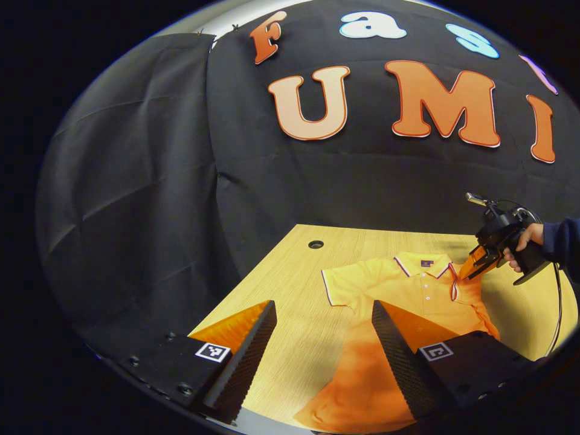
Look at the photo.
Pixel x=220, y=165 sits 893 mm from the camera.
The distance from the camera to pixel x=458, y=112 is 333 mm.
Of pixel x=165, y=253 and pixel x=476, y=284, the one nearer the lens is pixel x=476, y=284.
The vector from pixel x=220, y=165 to pixel x=360, y=132 has a length of 669 mm.
The straight-line distance between pixel x=458, y=112 and pixel x=292, y=102 is 589 mm.
The camera is separated from pixel x=225, y=199 by 901 mm.
The camera is separated from pixel x=360, y=132 by 562 mm.
